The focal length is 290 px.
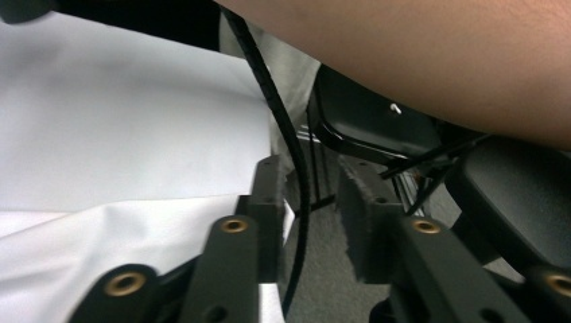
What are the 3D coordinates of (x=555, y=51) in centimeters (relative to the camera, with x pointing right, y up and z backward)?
(14.4, 5.9, -15.5)

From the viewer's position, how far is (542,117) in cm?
18.0

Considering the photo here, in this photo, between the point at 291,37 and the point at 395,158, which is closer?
the point at 291,37

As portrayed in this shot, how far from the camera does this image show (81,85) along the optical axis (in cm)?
17.6

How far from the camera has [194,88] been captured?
0.683 feet

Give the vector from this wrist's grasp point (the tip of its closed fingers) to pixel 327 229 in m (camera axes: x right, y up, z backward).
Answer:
(0.137, -0.227, -0.900)

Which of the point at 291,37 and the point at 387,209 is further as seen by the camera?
the point at 291,37

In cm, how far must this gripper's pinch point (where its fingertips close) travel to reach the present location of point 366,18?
9.4

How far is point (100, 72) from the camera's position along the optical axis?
0.187 m

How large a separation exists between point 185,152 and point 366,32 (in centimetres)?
12.1

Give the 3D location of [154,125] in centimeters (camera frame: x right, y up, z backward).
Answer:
(-7.9, 2.2, -17.6)

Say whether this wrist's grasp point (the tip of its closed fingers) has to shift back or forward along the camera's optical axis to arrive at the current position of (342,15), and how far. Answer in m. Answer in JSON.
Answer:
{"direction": "forward", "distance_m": 0.037}

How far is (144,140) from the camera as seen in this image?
0.548 feet

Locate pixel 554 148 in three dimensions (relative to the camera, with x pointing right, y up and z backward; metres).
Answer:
(0.196, 0.010, -0.212)

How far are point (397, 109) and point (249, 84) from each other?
62.5cm

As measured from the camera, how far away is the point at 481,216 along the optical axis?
0.559 feet

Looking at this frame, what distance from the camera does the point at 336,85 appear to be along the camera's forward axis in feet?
2.396

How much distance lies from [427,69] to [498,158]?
0.081 m

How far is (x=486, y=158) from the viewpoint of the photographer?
0.615 feet

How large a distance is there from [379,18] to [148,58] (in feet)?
0.523

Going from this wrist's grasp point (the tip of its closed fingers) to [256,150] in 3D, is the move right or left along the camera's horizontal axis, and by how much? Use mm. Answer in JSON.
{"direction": "left", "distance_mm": 29}

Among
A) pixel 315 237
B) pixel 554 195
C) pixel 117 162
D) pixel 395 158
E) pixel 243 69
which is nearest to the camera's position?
pixel 117 162

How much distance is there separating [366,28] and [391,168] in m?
0.588

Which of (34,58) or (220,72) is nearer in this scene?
(34,58)

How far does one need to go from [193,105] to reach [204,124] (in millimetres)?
18

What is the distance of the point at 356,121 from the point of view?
674 mm

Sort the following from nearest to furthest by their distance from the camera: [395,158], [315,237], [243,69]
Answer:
1. [243,69]
2. [395,158]
3. [315,237]
